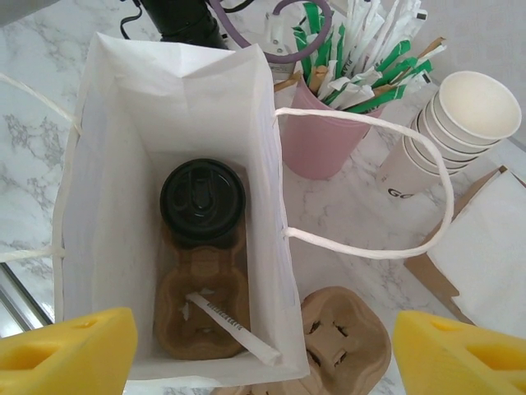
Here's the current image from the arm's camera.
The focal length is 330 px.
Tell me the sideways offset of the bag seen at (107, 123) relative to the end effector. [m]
0.117 m left

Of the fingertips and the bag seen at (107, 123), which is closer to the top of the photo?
the bag seen at (107, 123)

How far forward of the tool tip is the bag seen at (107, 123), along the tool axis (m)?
about 0.170 m

